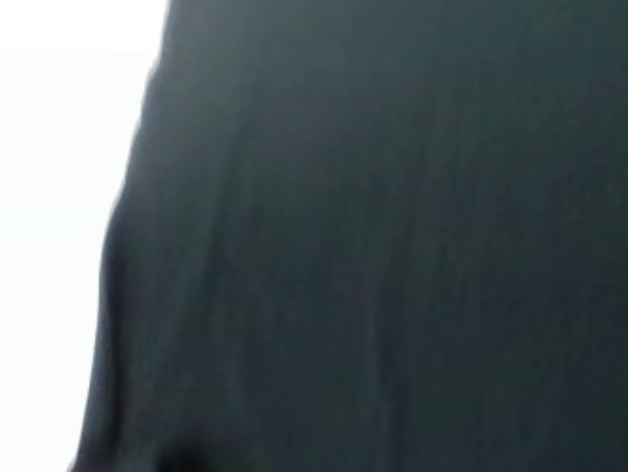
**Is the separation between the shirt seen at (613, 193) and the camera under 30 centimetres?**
No.

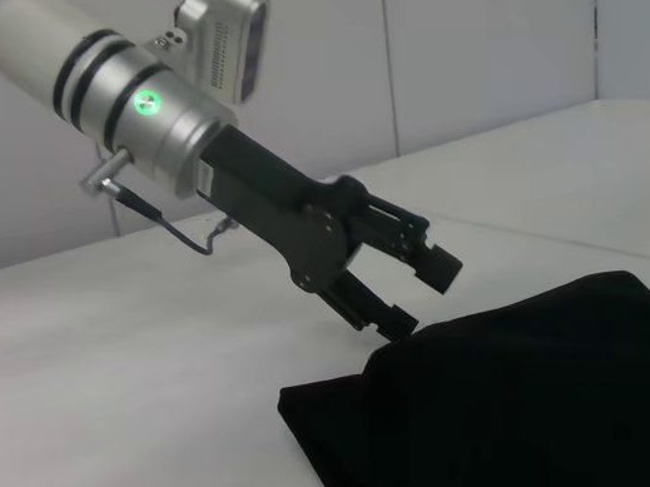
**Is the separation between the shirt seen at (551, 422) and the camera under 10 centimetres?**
No.

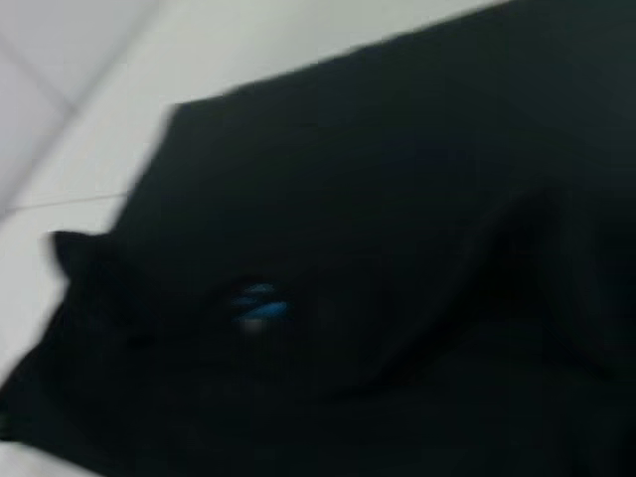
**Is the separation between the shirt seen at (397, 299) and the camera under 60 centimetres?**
Yes.

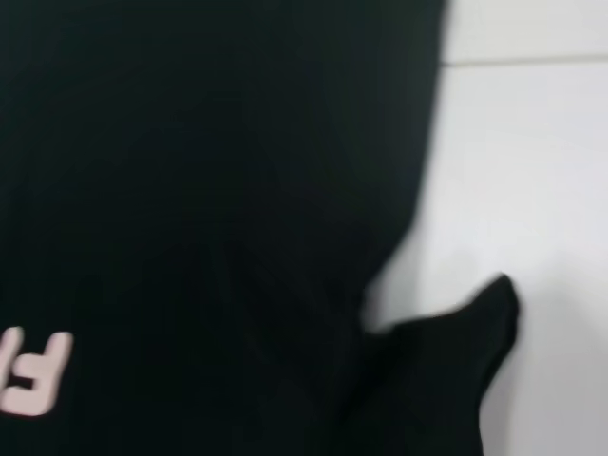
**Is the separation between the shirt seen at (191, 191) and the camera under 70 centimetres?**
Yes.

